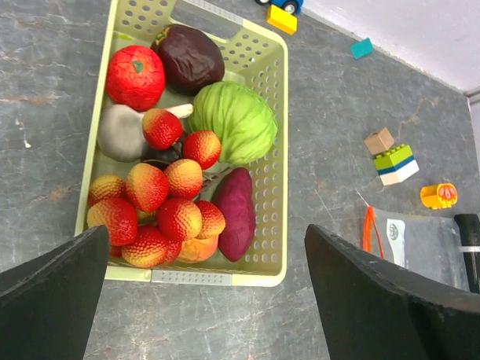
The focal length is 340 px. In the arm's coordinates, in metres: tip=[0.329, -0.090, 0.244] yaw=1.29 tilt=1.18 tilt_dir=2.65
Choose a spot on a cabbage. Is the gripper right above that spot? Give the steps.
Cabbage: pixel (235, 122)
Spot straight below the gripper: (129, 252)
Gap right in the image ≈ 0.099 m
Gap up in the image ≈ 0.132 m
Image right, in the arm's axes = (cos(yaw), sin(yaw)) = (cos(1.29), sin(1.29)) = (0.277, 0.961)
Image up, in the arm's axes = (-sin(yaw), cos(yaw)) = (-0.961, 0.277)
Move = gap right × image right + gap up × image up = 0.099 × (0.277, 0.961) + 0.132 × (-0.961, 0.277) = (-0.099, 0.132) m
Goal = tip + move = (0.329, -0.090) + (-0.099, 0.132) = (0.230, 0.042) m
Distance to move = √((-0.099)² + 0.132²) = 0.165 m
Lined up (within 0.02 m)? 0.165 ≥ 0.02, so no
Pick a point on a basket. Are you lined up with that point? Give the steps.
Basket: pixel (187, 277)
Spot straight below the gripper: (129, 252)
Gap right in the image ≈ 0.056 m
Gap up in the image ≈ -0.019 m
Image right, in the arm's axes = (cos(yaw), sin(yaw)) = (cos(1.29), sin(1.29)) = (0.277, 0.961)
Image up, in the arm's axes = (-sin(yaw), cos(yaw)) = (-0.961, 0.277)
Move = gap right × image right + gap up × image up = 0.056 × (0.277, 0.961) + (-0.019) × (-0.961, 0.277) = (0.034, 0.049) m
Goal = tip + move = (0.329, -0.090) + (0.034, 0.049) = (0.363, -0.041) m
Distance to move = √(0.034² + 0.049²) = 0.060 m
Lined up (within 0.02 m)? 0.060 ≥ 0.02, so no
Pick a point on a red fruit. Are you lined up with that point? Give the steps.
Red fruit: pixel (134, 76)
Spot straight below the gripper: (129, 252)
Gap right in the image ≈ 0.001 m
Gap up in the image ≈ 0.172 m
Image right, in the arm's axes = (cos(yaw), sin(yaw)) = (cos(1.29), sin(1.29)) = (0.277, 0.961)
Image up, in the arm's axes = (-sin(yaw), cos(yaw)) = (-0.961, 0.277)
Move = gap right × image right + gap up × image up = 0.001 × (0.277, 0.961) + 0.172 × (-0.961, 0.277) = (-0.165, 0.049) m
Goal = tip + move = (0.329, -0.090) + (-0.165, 0.049) = (0.164, -0.041) m
Distance to move = √((-0.165)² + 0.049²) = 0.172 m
Lined up (within 0.02 m)? 0.172 ≥ 0.02, so no
